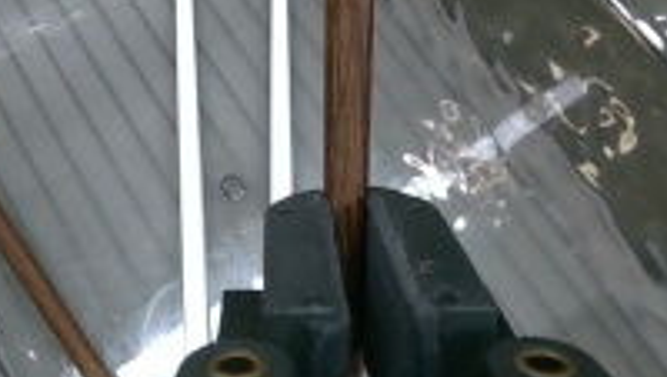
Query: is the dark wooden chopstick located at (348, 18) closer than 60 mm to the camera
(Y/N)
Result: N
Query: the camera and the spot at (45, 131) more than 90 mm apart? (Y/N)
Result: Y
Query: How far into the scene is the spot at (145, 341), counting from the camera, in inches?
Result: 7.4 in
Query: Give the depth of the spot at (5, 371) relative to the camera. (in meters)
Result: 0.175 m
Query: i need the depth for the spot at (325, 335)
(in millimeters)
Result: 69 mm
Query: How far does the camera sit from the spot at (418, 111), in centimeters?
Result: 22.1 cm
